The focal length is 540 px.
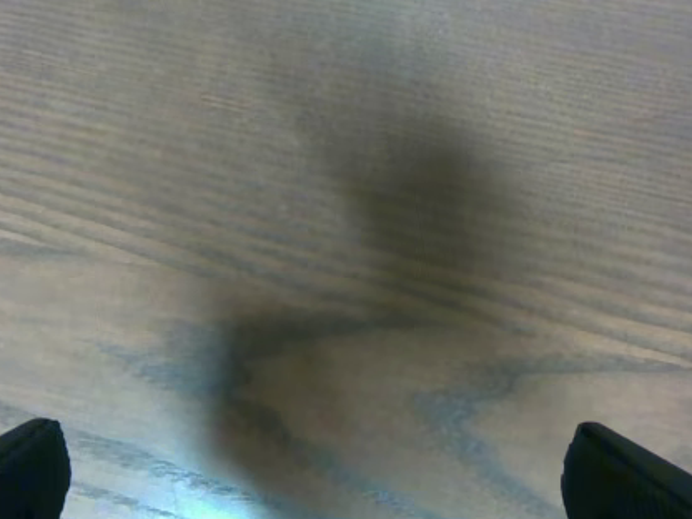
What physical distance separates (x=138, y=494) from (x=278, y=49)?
195 mm

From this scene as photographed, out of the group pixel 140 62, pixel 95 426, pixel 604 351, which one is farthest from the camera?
pixel 140 62

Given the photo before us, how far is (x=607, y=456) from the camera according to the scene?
0.278ft

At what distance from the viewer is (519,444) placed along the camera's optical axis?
0.676 ft

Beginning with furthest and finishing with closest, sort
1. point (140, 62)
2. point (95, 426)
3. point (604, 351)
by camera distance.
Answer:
point (140, 62), point (604, 351), point (95, 426)

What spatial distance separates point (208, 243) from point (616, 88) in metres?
0.194

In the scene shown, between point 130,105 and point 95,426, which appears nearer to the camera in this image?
point 95,426

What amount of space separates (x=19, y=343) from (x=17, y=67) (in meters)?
0.127

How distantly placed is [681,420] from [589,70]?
0.502 ft

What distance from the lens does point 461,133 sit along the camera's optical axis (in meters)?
0.239

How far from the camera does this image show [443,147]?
0.237 m

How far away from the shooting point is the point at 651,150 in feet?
0.796

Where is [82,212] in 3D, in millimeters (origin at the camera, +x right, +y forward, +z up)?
(-111, 219, 20)

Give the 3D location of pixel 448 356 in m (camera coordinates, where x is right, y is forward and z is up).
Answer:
(0.039, 0.213, -0.038)

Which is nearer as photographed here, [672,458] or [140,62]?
[672,458]

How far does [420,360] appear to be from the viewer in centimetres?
21.2

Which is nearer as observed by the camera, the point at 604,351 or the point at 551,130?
the point at 604,351

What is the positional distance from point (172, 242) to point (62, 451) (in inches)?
5.26

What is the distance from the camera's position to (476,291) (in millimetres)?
221

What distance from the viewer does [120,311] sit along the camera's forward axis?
0.686 feet

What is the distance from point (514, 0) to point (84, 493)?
11.06 inches

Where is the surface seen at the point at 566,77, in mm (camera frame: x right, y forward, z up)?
(99, 250, 83)

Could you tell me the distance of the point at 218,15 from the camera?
24.8cm
